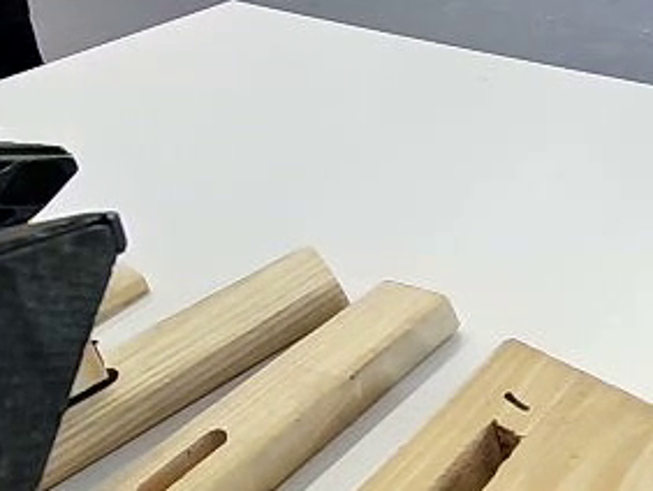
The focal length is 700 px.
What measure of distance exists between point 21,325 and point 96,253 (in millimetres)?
15

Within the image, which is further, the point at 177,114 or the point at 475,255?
the point at 177,114

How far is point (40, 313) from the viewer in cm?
8.4

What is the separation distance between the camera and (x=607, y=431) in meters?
0.210

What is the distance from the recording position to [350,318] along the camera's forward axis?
0.963ft

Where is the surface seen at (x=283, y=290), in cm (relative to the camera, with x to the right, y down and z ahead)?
(-1.8, 2.0, 33.1)

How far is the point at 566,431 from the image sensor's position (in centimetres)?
21.4

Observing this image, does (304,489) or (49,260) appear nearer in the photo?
(49,260)

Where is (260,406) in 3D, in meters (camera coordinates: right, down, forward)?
(-0.023, 0.058, 0.266)

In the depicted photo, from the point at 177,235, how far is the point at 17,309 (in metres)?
0.356

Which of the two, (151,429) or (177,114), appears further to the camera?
(177,114)

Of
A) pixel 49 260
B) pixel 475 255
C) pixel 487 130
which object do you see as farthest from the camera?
pixel 487 130

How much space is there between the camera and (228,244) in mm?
408

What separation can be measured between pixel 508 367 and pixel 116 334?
204 millimetres

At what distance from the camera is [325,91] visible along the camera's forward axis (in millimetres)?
562

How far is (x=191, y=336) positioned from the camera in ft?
1.054

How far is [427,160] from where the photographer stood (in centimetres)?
43.1

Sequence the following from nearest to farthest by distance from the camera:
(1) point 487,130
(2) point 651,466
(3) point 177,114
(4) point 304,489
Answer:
(2) point 651,466 < (4) point 304,489 < (1) point 487,130 < (3) point 177,114

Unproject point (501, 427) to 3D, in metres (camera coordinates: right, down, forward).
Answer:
(0.056, 0.058, 0.223)

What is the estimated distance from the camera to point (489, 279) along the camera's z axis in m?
0.324

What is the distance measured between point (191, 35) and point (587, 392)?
2.160 ft

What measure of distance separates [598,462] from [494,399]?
0.041 m

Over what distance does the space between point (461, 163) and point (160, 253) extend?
181 millimetres
